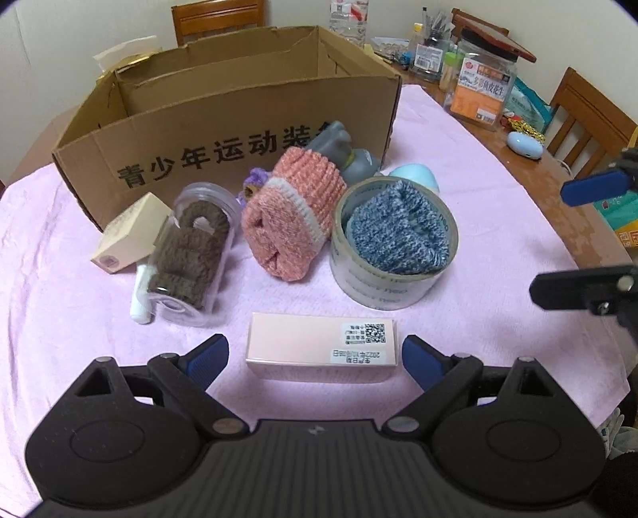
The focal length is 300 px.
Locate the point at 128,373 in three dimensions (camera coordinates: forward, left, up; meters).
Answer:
(0.079, 0.061, -0.034)

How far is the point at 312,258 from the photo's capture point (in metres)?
0.205

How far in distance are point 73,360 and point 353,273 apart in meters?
0.223

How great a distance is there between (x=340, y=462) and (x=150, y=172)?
236 mm

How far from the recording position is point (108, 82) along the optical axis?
9.63 inches

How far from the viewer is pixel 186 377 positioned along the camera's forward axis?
8.0cm

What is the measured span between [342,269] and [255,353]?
0.263 feet

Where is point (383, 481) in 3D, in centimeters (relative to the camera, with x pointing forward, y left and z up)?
(4.2, -1.2, -3.8)

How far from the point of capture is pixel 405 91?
40.7cm

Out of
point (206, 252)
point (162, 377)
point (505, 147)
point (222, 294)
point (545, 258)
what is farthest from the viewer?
point (505, 147)

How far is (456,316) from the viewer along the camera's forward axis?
19.9cm

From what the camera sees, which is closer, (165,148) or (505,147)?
(165,148)

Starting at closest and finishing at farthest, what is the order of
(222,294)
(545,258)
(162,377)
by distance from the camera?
(162,377) < (222,294) < (545,258)

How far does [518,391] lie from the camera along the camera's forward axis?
6.8 centimetres

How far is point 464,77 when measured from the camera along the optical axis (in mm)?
316

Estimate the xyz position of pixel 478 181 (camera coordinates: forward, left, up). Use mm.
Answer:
(286, -180, 96)

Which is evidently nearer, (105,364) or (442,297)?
(105,364)

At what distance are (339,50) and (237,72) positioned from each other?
148mm

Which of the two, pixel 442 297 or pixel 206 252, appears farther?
pixel 442 297

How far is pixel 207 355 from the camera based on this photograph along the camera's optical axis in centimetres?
11.2

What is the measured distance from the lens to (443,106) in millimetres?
380

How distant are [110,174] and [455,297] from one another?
287 mm

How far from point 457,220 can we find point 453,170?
8.1 centimetres
